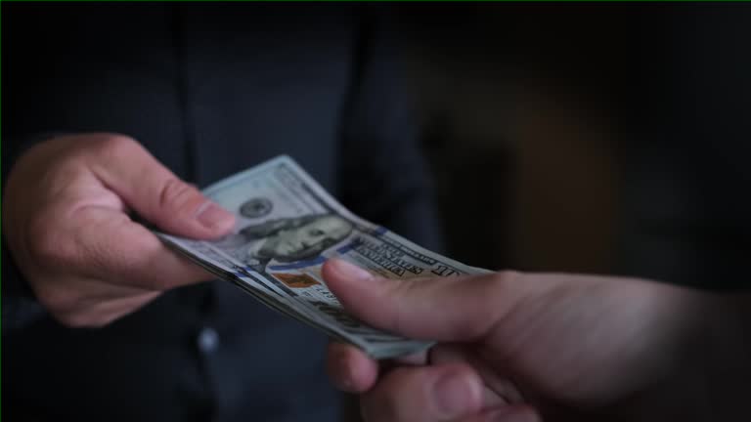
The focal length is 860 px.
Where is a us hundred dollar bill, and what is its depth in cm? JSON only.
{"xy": [303, 246], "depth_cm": 38.2}
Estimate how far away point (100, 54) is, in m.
0.421
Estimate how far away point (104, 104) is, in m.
0.423
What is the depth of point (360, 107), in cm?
49.2
